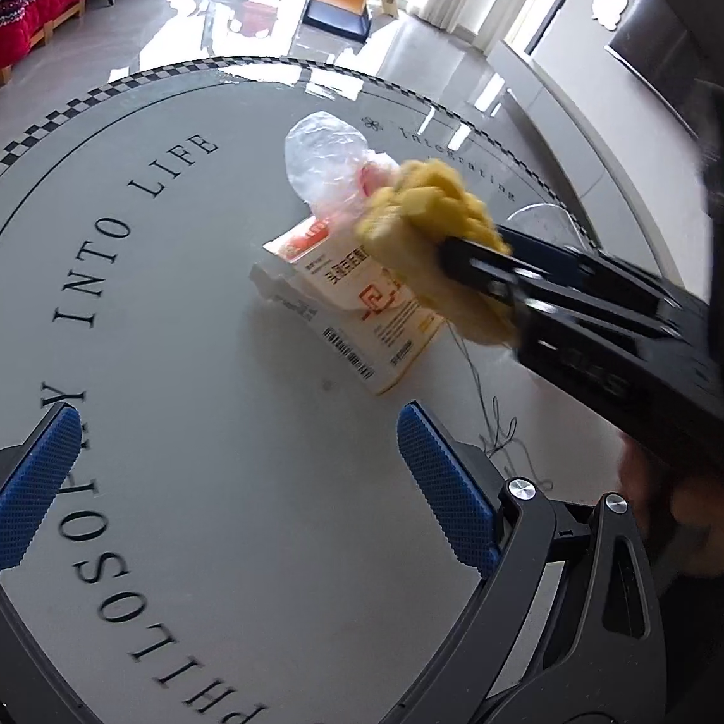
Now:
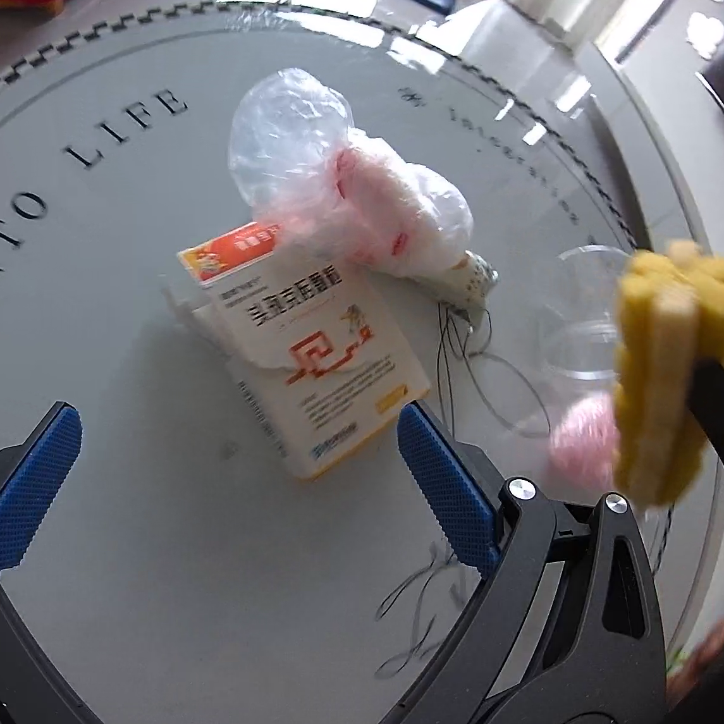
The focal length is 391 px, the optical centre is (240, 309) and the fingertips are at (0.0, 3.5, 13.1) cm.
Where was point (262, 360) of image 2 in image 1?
[344, 304]
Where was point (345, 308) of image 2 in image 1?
[380, 269]
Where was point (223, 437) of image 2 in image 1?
[319, 378]
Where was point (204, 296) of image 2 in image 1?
[293, 269]
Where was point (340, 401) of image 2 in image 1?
[396, 327]
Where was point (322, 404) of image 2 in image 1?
[386, 331]
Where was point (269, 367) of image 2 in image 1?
[350, 309]
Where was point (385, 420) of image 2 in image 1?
[427, 337]
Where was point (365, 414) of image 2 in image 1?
[414, 334]
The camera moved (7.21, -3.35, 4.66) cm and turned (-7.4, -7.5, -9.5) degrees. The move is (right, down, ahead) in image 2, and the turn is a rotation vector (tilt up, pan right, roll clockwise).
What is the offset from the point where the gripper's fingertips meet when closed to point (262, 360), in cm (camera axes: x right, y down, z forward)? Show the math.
Same point in image 1: (344, 304)
Lens distortion: small
Corrected for the turn = (344, 304) rotated by (7.4, 7.5, 9.5) degrees = (406, 275)
Disparity in x = 406 − 262 = 144 px
Pixels from centre = 406 − 240 = 166 px
Depth = (focal length × move right − pixels from centre × move ahead) ÷ disparity = (391 × 7.21 − 166 × 4.66) ÷ 144 = (2819.11 − 773.56) ÷ 144 = 2045.55 ÷ 144 = 14.2 cm
Right of the camera = (x − centre x) × depth ÷ focal length = (262 − 240) × 14.2 ÷ 391 = 0.8 cm
Down from the camera = (y − centre y) × depth ÷ focal length = (360 − 309) × 14.2 ÷ 391 = 1.9 cm
Offset = (right, down, depth) − fingertips = (0.8, 1.9, 14.2) − (0.0, 3.5, 13.1) = (0.8, -1.6, 1.1) cm
If I closed now, would that point be between the fingertips? no
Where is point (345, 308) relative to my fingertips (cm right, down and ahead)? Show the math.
Same point in image 1: (380, 269)
Lens distortion: too large to triangulate
Estimated depth ≈ 14.6 cm
Right of the camera = (x − centre x) × depth ÷ focal length = (345 − 240) × 14.6 ÷ 391 = 3.9 cm
Down from the camera = (y − centre y) × depth ÷ focal length = (308 − 309) × 14.6 ÷ 391 = 0.0 cm
Offset = (right, down, depth) − fingertips = (3.9, 0.0, 14.6) − (0.0, 3.5, 13.1) = (3.9, -3.5, 1.5) cm
If I closed now, would that point be between the fingertips? no
